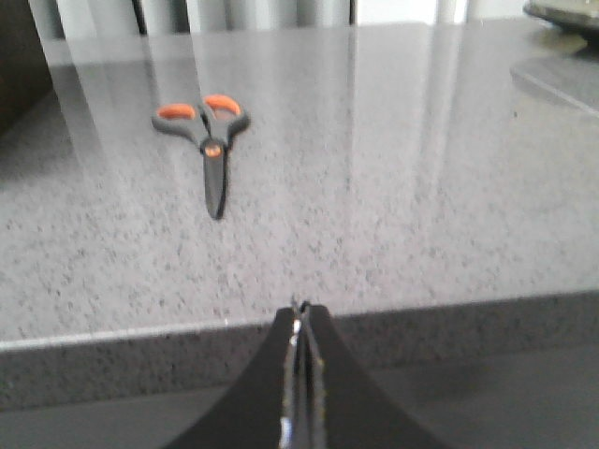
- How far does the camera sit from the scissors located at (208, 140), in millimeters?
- 356 mm
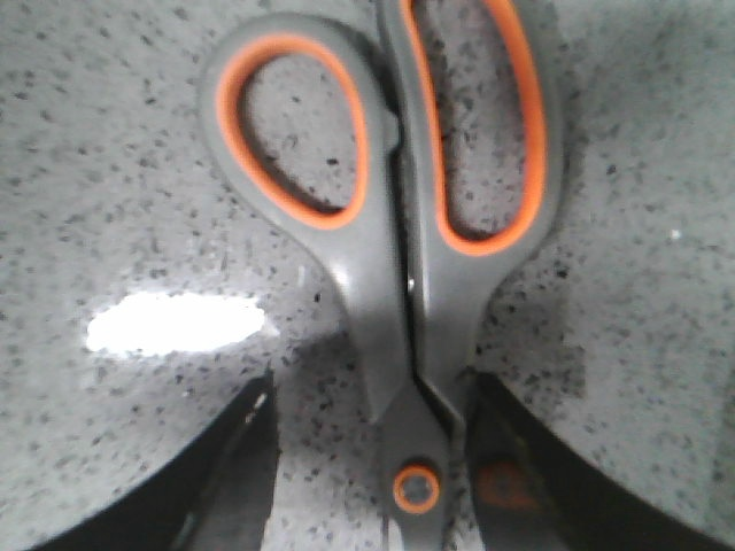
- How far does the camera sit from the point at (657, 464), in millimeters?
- 142 mm
